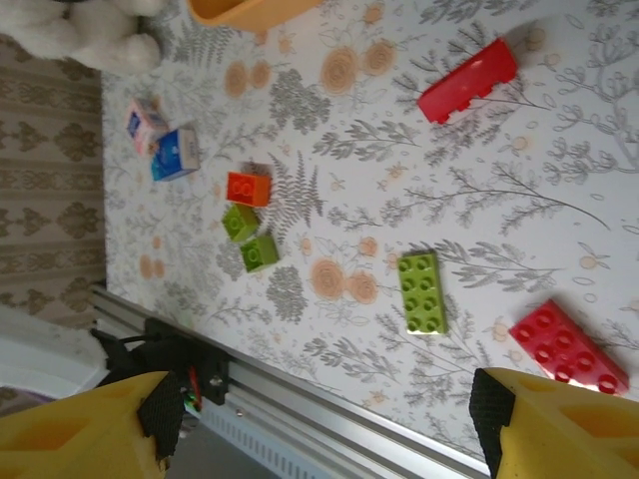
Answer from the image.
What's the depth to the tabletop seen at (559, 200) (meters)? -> 0.253
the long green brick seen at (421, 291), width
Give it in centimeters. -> 3.2
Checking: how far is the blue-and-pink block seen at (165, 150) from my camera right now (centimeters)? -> 49.3
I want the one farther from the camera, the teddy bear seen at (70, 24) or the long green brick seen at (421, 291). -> teddy bear
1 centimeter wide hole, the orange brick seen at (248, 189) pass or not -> no
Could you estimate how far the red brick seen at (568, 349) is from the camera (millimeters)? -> 239
